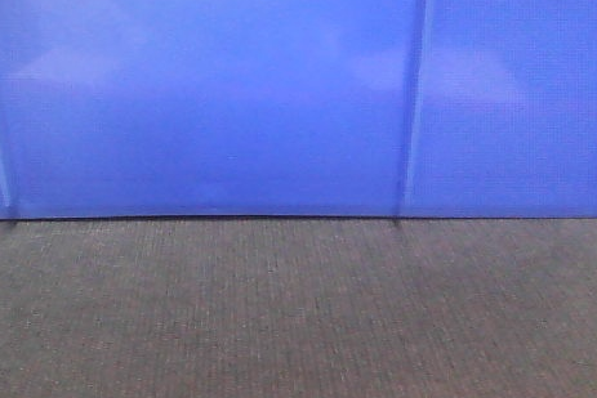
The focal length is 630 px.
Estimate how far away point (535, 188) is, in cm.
30.8
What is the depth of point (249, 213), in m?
0.321
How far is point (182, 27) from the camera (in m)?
0.276
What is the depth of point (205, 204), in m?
0.319
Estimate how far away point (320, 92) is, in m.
0.286
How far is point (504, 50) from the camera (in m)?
0.282
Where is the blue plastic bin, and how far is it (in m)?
(335, 25), 0.274 m
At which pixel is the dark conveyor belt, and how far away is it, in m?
(134, 316), 0.262 m
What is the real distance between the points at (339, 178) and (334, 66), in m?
0.059
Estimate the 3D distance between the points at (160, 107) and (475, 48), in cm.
14.4
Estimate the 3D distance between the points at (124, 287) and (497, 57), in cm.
19.5
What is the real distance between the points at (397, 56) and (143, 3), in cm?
11.3
